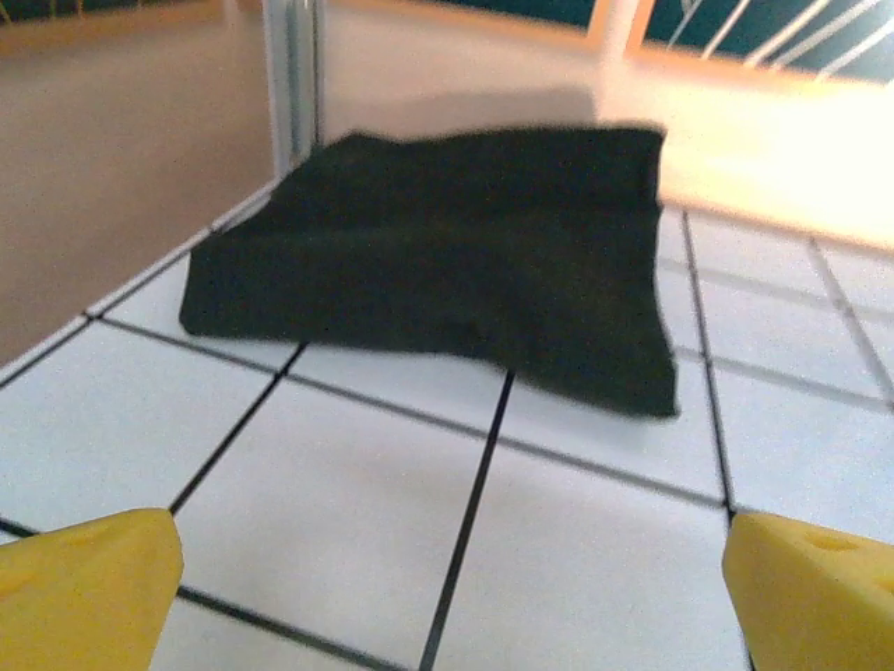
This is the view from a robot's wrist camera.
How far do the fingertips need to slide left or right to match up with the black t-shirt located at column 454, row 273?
Right by 2 mm.
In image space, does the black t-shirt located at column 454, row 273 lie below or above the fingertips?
Above.
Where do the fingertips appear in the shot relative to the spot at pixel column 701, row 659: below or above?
Above.
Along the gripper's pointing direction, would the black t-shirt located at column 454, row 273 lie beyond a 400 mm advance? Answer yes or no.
No.
